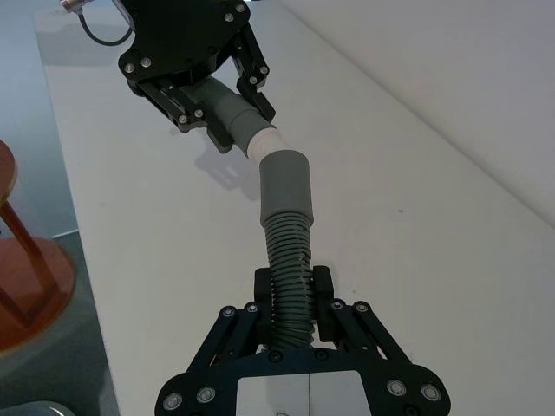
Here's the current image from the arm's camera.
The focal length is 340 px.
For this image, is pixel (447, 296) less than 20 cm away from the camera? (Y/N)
N.
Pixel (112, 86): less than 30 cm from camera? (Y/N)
N.
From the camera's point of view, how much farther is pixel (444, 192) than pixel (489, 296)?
Roughly 6.9 cm.
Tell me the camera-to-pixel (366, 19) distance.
Roughly 50.3 cm.
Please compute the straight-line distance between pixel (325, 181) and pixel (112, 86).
Roughly 31.2 cm.
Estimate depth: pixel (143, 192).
Roughly 36.0 cm.
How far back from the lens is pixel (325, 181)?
Roughly 38.6 cm.
